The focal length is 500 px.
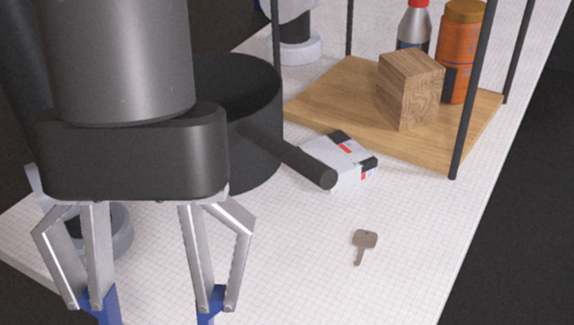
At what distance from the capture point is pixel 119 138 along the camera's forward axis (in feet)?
0.801

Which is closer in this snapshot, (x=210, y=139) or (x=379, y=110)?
(x=210, y=139)

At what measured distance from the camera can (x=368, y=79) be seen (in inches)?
33.62

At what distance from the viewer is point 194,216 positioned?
10.77 inches

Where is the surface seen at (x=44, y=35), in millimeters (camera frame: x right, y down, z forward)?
(-110, -58, 225)

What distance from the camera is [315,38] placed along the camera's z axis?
945mm

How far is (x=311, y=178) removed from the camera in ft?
1.560

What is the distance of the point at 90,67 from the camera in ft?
0.721

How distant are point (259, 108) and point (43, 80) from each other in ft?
1.164

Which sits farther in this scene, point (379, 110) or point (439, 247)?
point (379, 110)

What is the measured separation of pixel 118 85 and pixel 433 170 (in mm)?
536

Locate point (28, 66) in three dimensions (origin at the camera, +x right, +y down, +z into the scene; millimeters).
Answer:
(-238, -88, 453)

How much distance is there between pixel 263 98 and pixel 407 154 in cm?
22.3

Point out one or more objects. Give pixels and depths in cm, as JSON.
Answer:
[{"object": "key", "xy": [363, 243], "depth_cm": 58.1}, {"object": "jar", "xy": [458, 46], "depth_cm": 71.8}, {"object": "block", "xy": [408, 88], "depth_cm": 68.7}, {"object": "box", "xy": [342, 157], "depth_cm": 67.1}]

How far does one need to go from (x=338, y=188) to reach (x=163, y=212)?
9.02 inches

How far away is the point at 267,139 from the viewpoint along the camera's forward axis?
1.773ft

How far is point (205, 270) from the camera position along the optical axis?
0.289 meters
